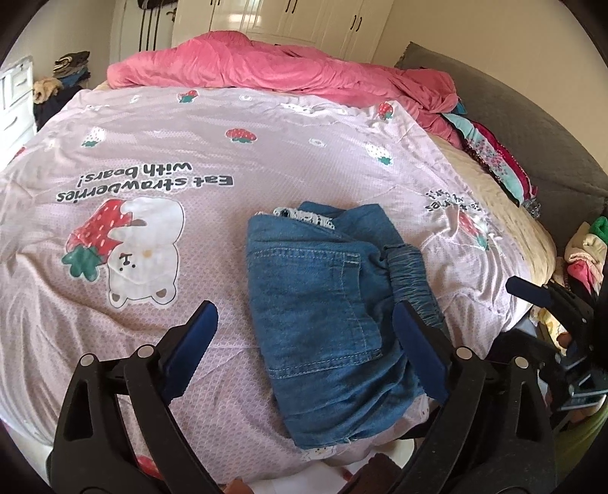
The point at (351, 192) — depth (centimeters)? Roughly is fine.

about 35 centimeters

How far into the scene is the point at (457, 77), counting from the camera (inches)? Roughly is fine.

about 46 inches

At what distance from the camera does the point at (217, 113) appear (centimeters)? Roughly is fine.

about 43 centimeters

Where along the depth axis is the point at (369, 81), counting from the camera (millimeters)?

about 823 millimeters

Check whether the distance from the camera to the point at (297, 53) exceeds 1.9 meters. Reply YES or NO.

NO

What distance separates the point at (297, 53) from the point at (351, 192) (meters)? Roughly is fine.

about 1.21 meters

